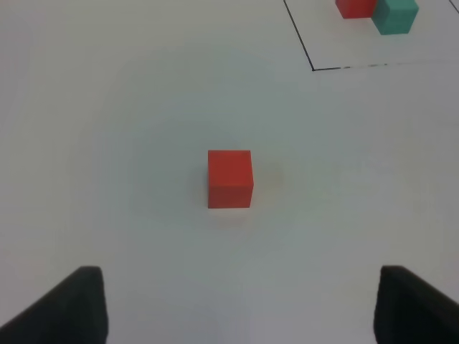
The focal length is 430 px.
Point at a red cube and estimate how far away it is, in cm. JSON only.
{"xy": [229, 178], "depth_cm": 35.6}
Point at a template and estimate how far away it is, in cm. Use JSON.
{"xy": [351, 46], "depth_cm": 51.5}
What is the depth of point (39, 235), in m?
0.361
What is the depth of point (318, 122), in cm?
44.4
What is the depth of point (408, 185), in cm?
40.0
